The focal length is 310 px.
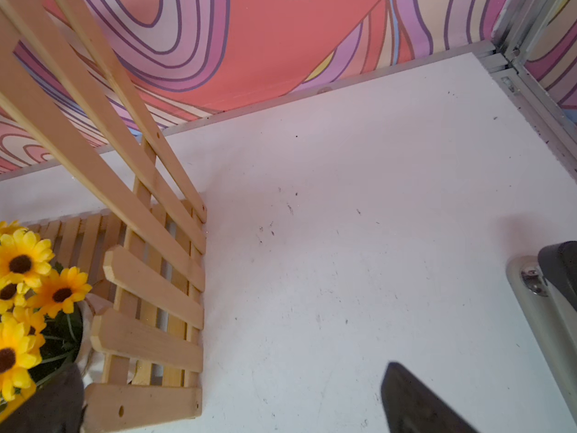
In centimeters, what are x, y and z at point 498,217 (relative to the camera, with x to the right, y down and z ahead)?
(20.6, 0.0, 35.3)

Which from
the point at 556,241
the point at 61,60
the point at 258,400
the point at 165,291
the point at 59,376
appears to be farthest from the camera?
the point at 556,241

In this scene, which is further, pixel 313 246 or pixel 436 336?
pixel 313 246

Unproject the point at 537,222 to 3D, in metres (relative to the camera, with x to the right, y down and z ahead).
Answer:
(0.236, 0.004, 0.349)

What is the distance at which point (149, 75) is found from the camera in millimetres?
408

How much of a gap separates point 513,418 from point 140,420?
0.28 m

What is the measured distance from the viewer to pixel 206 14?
1.203 ft

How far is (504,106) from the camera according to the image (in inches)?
16.29

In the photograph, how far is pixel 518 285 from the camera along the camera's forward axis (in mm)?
315

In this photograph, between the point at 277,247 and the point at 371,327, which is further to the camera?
the point at 277,247

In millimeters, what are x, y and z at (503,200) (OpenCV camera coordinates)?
(215, -17, 361)

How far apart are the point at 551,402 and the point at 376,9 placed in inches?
16.35

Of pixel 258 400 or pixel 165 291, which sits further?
pixel 258 400

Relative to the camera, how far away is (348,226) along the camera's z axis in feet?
1.18

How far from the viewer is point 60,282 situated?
0.18m

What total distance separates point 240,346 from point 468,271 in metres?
0.23

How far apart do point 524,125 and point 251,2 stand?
0.34 metres

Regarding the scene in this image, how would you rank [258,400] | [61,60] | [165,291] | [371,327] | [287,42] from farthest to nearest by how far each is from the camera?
[287,42] → [371,327] → [258,400] → [165,291] → [61,60]

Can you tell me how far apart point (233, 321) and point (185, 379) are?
0.235 feet

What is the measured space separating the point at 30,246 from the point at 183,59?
327 millimetres

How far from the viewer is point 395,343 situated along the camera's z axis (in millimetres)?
306

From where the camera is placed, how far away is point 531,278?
31.4cm

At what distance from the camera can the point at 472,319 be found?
312 mm
